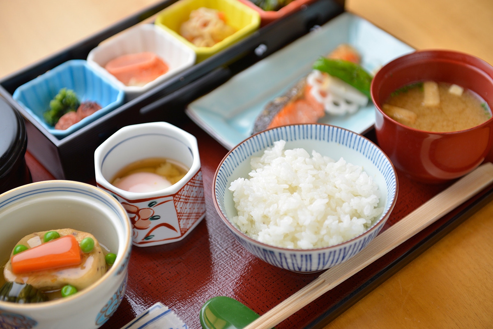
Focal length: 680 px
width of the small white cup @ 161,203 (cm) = 8
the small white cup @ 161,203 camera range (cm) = 40
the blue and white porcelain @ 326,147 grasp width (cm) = 11
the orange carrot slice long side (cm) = 4
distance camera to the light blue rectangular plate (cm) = 56
